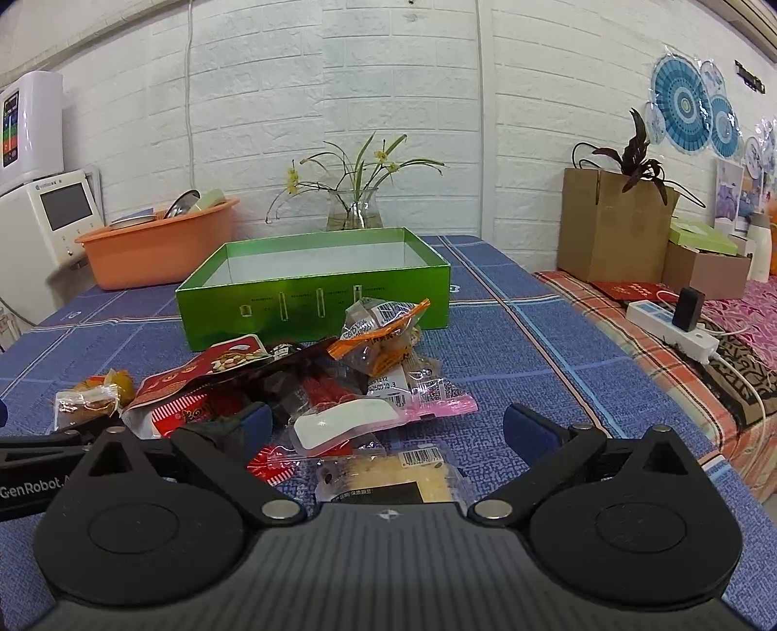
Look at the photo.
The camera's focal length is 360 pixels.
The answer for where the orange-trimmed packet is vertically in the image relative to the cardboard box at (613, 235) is down.
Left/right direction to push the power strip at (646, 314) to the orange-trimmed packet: left.
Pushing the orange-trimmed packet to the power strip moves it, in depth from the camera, farther
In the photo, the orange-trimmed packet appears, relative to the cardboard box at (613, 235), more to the left.
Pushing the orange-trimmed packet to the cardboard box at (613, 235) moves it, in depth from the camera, farther
